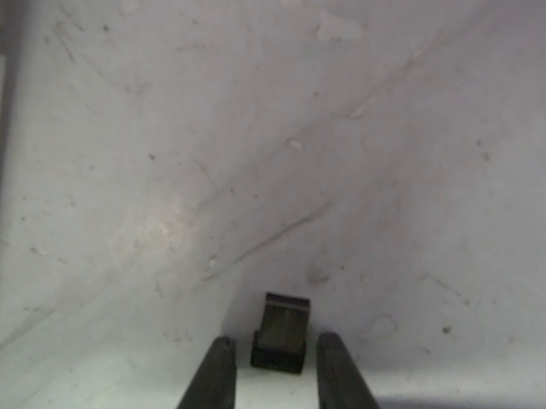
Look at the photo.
| the wireless mouse receiver width across (centimetres) | 1.3 |
| max dimension of the wireless mouse receiver (centimetres) | 2.1 |
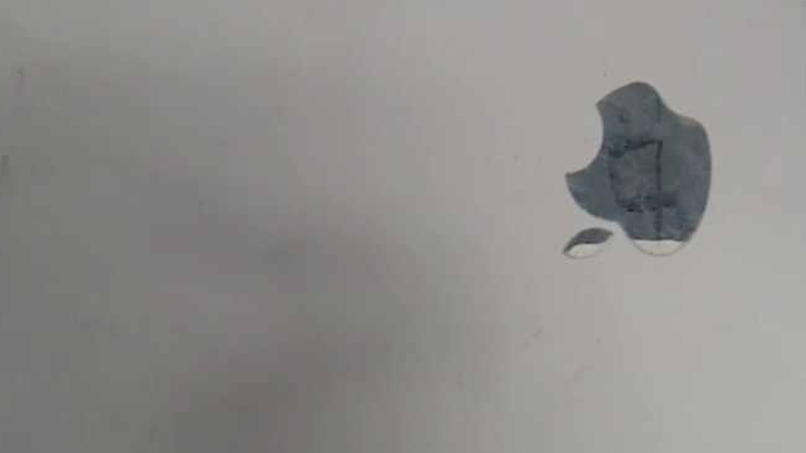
| the dark apple logo width across (centimetres) | 2.6 |
